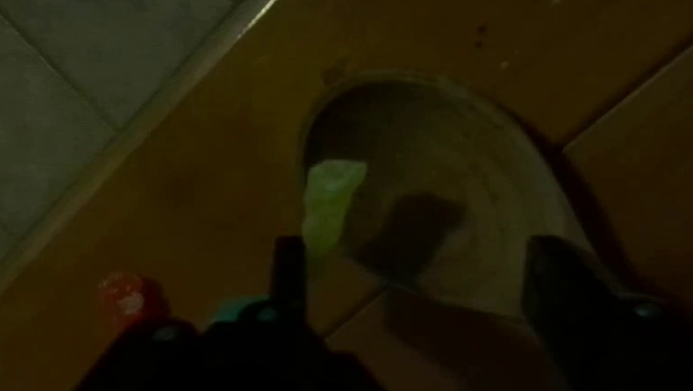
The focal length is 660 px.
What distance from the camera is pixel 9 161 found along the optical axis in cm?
117.3

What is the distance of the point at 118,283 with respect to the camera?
0.20 meters

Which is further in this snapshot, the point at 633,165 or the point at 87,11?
the point at 87,11

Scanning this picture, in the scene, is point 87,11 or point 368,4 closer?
point 368,4

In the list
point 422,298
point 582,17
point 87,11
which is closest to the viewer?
point 582,17

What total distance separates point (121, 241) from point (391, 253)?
85mm

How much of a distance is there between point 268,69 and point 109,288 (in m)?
0.09

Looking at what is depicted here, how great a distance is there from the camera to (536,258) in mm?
163

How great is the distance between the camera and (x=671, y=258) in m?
0.18

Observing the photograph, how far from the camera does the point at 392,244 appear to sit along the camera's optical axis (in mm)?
179

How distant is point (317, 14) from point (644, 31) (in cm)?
8.1

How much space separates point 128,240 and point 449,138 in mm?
103

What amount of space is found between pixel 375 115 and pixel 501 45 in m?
0.04

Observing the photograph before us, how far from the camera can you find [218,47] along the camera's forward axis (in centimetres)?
18.2

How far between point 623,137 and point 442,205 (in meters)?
0.05

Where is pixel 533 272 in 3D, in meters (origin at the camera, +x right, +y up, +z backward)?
(0.046, -0.019, -0.165)

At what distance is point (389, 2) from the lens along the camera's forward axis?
0.17 meters

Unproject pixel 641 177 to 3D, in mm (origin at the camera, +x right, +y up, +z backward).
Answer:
(76, 5, -177)

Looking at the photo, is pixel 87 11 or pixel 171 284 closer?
pixel 171 284

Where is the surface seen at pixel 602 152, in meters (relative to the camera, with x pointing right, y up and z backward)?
(0.066, 0.011, -0.176)

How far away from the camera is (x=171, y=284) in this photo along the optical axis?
0.669 ft

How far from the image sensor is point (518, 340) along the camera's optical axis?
0.19 m

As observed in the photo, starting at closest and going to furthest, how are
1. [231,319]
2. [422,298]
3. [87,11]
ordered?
[231,319], [422,298], [87,11]
